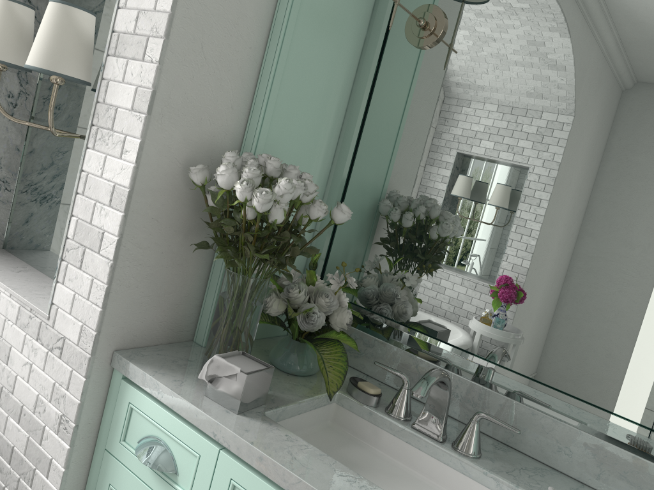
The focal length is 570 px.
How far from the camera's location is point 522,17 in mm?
1737

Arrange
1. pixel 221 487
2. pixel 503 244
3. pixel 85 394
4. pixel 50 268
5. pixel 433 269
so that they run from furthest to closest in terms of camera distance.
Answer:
pixel 50 268 > pixel 433 269 > pixel 503 244 > pixel 85 394 > pixel 221 487

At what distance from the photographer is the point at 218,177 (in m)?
1.47

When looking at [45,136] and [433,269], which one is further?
[45,136]

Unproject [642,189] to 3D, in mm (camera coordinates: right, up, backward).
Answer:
(846, 86, -1519)

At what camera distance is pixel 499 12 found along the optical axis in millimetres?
1781

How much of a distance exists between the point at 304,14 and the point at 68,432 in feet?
4.60

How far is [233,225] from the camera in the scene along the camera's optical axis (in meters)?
1.50

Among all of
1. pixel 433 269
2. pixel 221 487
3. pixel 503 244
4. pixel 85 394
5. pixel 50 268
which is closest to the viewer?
pixel 221 487

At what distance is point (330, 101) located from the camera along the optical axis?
6.49ft

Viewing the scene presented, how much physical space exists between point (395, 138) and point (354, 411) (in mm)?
909

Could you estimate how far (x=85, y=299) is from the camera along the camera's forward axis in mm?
1571

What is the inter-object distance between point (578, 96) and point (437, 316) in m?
0.79

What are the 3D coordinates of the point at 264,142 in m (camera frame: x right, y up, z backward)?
(-0.20, 0.24, -1.76)

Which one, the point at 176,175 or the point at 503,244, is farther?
the point at 503,244

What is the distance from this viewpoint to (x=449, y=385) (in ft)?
5.09

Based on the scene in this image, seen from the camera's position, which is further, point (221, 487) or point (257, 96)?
point (257, 96)

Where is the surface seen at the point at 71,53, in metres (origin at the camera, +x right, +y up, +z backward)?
(-0.72, 0.47, -1.60)

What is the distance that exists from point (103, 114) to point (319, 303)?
83cm

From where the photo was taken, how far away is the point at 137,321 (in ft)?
5.36

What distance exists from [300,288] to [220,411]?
1.54 ft

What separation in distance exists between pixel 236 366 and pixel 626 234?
109 cm

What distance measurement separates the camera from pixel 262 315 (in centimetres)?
183
